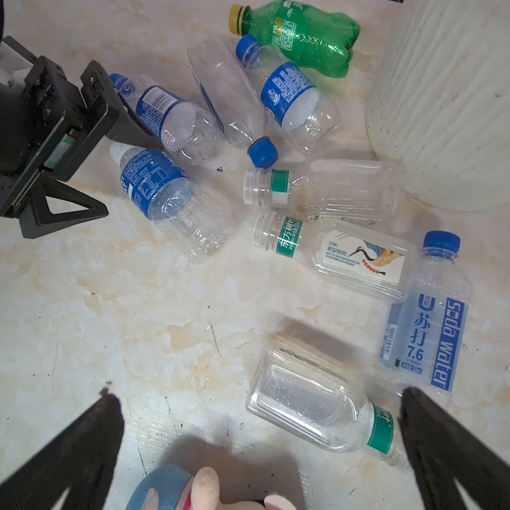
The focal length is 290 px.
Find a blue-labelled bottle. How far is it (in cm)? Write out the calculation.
Position in the image: (174, 202)
Opposite edges: (146, 216), (186, 176)
Apparent size = sqrt((186 - 146)^2 + (216 - 176)^2) = 57 px
Real size ≈ 6.0 cm
Distance = focal length * real size / apparent size = 290 * 6.0 / 57 = 30.5 cm
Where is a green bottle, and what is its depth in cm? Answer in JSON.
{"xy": [315, 36], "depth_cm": 33.3}
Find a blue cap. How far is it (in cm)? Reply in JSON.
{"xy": [440, 239], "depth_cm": 29.4}
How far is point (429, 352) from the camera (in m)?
0.26
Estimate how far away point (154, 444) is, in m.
0.30
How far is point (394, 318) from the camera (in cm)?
29.2
